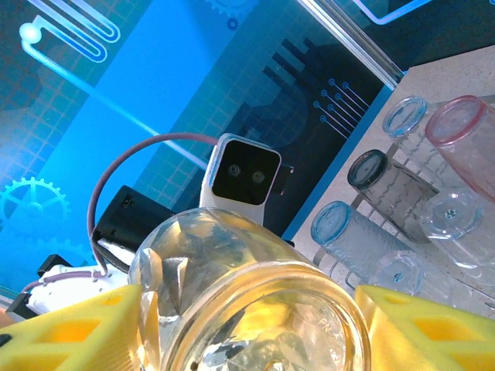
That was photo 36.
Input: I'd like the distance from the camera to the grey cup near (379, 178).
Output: 15.1 inches
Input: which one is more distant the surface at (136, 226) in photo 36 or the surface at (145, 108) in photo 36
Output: The surface at (145, 108) in photo 36
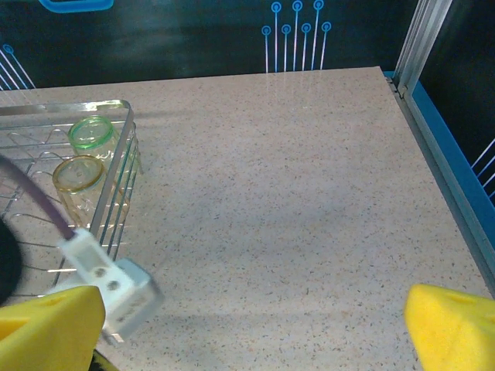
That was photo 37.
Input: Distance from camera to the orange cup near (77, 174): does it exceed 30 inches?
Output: No
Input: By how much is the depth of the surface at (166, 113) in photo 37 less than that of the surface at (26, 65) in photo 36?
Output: 3.4 inches
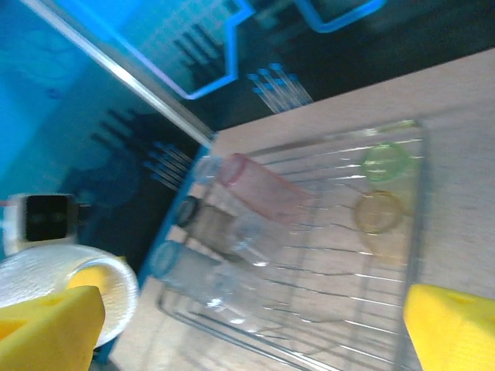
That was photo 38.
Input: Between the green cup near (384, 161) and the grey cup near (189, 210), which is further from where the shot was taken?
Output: The grey cup
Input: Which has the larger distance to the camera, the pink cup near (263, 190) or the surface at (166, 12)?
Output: The surface at (166, 12)
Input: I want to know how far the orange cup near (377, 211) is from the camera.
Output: 13.4 inches
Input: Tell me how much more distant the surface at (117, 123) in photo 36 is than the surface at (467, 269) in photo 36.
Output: 15.1 inches
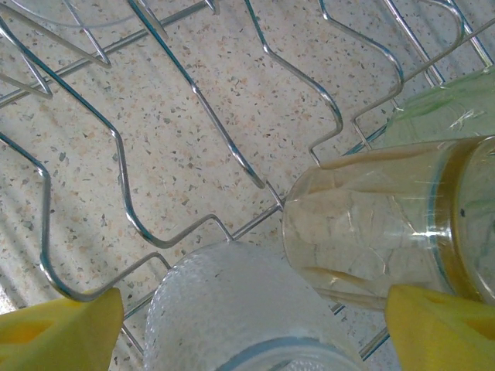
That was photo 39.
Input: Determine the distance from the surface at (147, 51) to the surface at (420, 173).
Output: 6.2 inches
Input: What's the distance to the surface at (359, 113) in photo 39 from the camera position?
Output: 7.8 inches
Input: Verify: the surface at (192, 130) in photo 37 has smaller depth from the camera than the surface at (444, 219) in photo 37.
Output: No
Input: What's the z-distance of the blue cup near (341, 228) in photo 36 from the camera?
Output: 14.9 inches
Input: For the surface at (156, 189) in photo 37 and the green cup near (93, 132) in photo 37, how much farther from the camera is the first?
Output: 2.9 inches
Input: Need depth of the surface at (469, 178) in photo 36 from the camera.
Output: 13.2 inches
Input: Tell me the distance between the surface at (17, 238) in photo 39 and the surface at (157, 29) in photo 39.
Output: 5.4 inches
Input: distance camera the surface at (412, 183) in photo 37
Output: 17.0 inches
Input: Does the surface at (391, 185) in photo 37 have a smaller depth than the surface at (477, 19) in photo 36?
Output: Yes
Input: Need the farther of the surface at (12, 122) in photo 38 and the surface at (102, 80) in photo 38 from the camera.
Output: The surface at (102, 80) in photo 38
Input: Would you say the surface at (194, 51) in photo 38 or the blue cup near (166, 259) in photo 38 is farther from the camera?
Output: The surface at (194, 51) in photo 38
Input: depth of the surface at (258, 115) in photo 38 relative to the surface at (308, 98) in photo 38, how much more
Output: 5.0 inches
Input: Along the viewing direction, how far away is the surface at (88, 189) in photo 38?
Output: 31.6 inches
